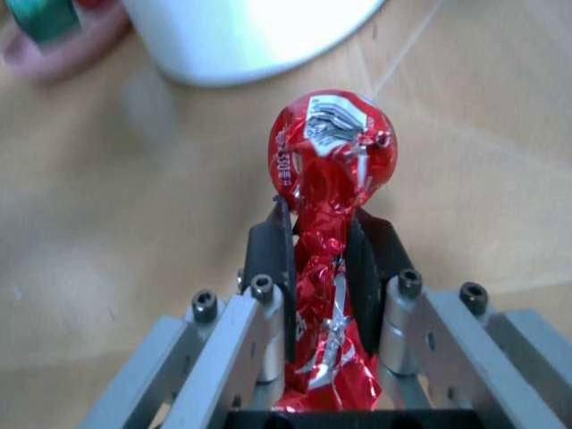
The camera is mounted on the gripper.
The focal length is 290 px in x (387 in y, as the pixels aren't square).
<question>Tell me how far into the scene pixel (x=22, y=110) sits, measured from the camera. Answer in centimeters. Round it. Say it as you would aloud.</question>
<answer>Forty-two centimetres</answer>
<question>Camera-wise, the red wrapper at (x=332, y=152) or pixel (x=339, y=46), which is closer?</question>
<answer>The red wrapper at (x=332, y=152)</answer>
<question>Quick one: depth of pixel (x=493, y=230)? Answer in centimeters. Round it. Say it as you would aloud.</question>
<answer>Seventeen centimetres</answer>
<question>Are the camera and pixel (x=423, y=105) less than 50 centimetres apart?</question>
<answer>Yes</answer>
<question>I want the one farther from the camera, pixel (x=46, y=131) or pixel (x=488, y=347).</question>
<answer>Pixel (x=46, y=131)</answer>
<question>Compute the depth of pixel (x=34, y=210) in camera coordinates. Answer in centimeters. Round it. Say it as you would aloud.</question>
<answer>Thirty-one centimetres</answer>
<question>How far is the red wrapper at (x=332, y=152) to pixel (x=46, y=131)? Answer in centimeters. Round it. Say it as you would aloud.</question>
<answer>Forty-three centimetres</answer>
